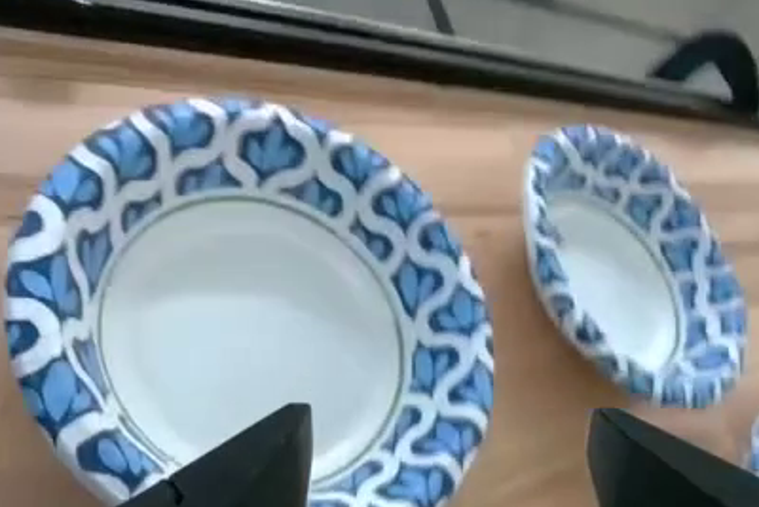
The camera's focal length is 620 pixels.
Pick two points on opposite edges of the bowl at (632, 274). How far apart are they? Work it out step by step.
Physical size ≈ 17.6 cm
Opposite edges: (536, 148), (724, 391)
Apparent size = √((724 − 536)² + (391 − 148)²) = 307 px
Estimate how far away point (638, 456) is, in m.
0.087
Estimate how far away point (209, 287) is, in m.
0.260
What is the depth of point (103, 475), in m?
0.173
